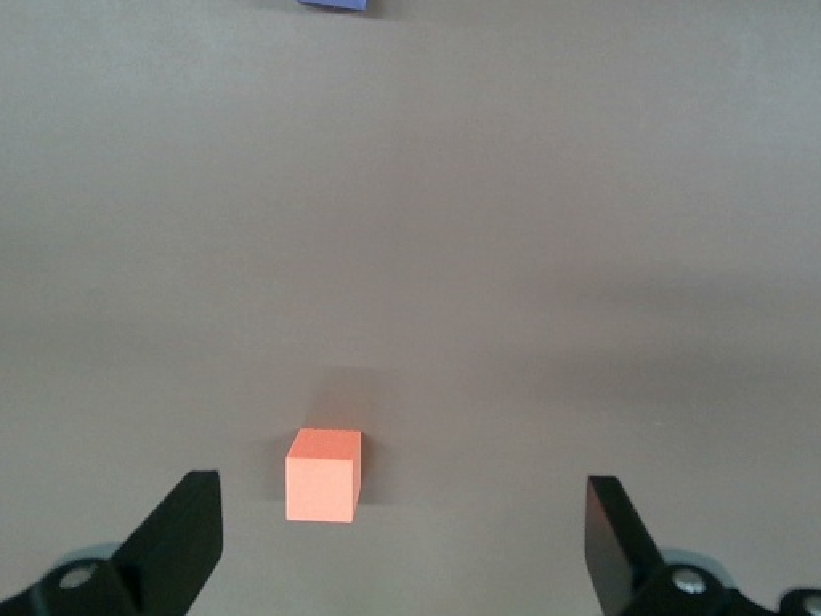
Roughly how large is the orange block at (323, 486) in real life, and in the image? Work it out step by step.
True size ≈ 8.3 cm
Endpoints: (323, 429), (323, 520)
Apparent size = 520 − 429 = 91 px
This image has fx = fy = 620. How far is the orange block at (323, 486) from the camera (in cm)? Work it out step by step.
Depth = focal length × true size ÷ apparent size = 620 × 8.3 ÷ 91 = 56.5 cm
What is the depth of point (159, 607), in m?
0.120
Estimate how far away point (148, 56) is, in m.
0.532
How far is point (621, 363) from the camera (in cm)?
59.9
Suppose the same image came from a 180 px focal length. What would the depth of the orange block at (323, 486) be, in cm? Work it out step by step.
Depth = focal length × true size ÷ apparent size = 180 × 8.3 ÷ 91 = 16.4 cm
